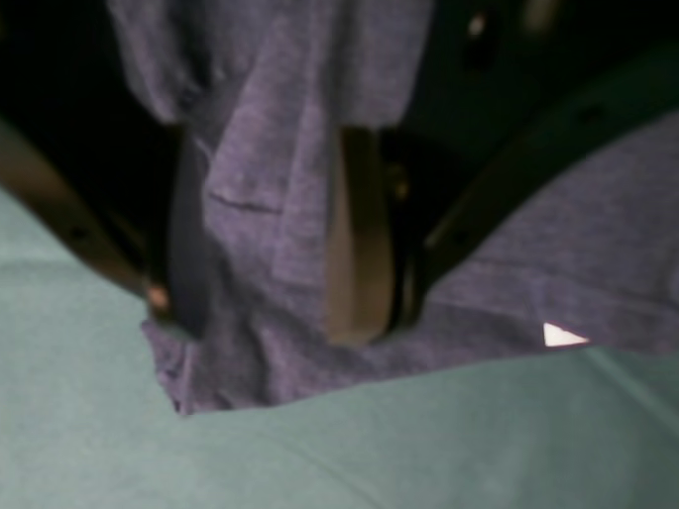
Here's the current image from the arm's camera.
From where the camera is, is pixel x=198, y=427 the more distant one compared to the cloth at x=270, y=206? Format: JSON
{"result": true}

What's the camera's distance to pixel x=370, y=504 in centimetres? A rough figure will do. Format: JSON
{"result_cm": 27}

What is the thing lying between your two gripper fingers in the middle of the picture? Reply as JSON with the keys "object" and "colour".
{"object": "crumpled fabric", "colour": "greyish purple"}

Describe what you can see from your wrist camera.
A piece of dark greyish-purple fabric lies wrinkled across a pale green, cloth-like surface, with a small white patch near its lower edge on the right. The dark, blurry fingers of the gripper reach in from the left and right, close to the camera and over the fabric.

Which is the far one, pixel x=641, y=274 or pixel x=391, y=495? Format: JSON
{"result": "pixel x=391, y=495"}

